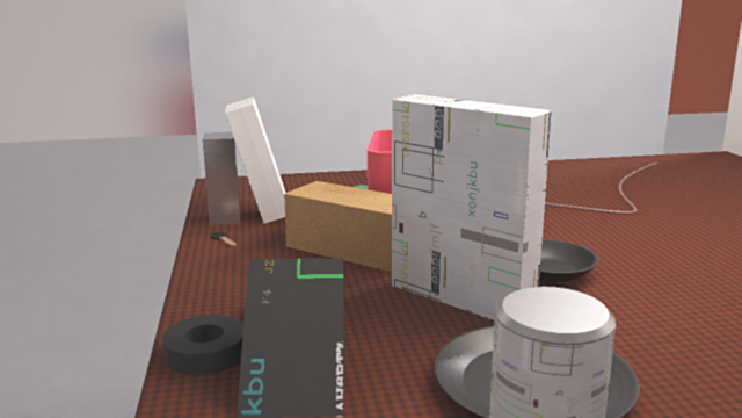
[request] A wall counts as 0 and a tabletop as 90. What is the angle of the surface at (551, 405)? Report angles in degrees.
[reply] 0
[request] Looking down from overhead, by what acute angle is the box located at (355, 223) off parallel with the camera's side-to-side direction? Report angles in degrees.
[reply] 33
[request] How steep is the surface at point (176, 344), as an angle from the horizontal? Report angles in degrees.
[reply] 1
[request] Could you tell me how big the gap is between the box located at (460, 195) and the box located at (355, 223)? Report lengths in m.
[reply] 0.019
